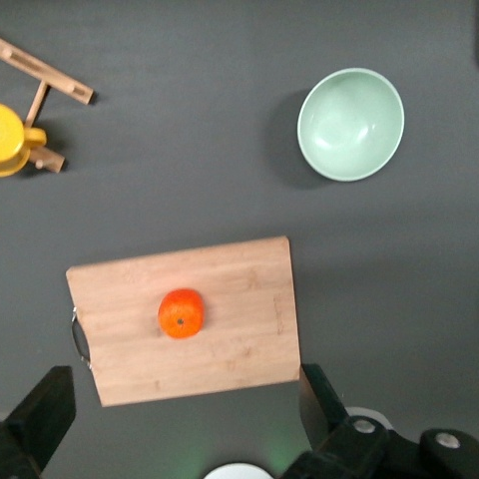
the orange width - 64 mm.
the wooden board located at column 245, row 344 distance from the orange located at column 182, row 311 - 138 mm.
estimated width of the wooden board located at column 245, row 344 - 325 mm.
